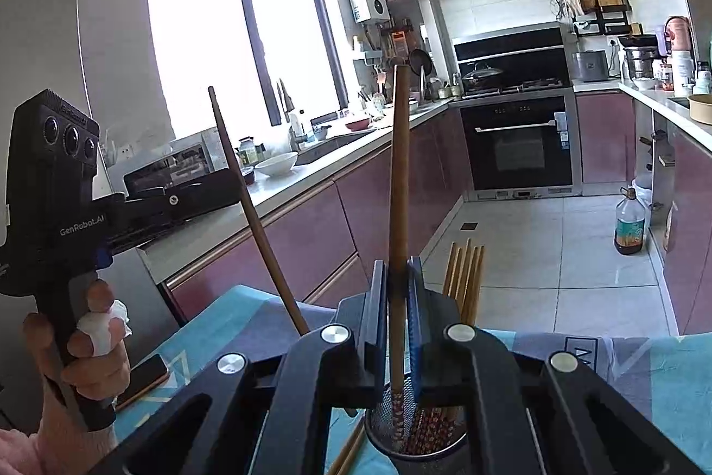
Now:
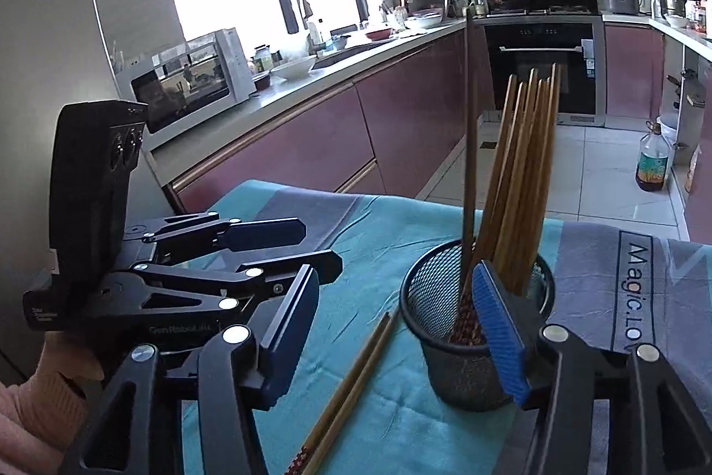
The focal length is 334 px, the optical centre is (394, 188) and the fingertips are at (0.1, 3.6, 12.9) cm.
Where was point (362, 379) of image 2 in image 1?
[343, 470]
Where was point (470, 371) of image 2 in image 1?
[427, 469]
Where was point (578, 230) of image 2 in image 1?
[529, 339]
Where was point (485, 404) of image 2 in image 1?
out of view
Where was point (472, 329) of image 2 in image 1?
[424, 444]
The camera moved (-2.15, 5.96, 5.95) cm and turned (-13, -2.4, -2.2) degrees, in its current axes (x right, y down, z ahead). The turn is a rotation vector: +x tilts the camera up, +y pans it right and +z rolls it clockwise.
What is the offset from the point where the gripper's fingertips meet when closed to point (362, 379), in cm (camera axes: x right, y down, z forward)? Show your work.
Same point in image 1: (343, 470)
Lens distortion: too large to triangulate
Depth: about 22.9 cm
Right of the camera: about -2.4 cm
Down from the camera: about 14.9 cm
From the fingertips = (right, down, depth) - fingertips = (-2.4, 14.9, 22.9) - (0.1, 3.6, 12.9) = (-2.5, 11.3, 10.0) cm
Between the fingers? no
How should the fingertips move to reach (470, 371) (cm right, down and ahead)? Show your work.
Same point in image 1: (427, 469)
Lens distortion: too large to triangulate
Depth: about 16.1 cm
Right of the camera: about 4.2 cm
Down from the camera: about 10.1 cm
From the fingertips = (right, down, depth) - fingertips = (4.2, 10.1, 16.1) - (0.1, 3.6, 12.9) = (4.1, 6.5, 3.2) cm
Between the fingers? no
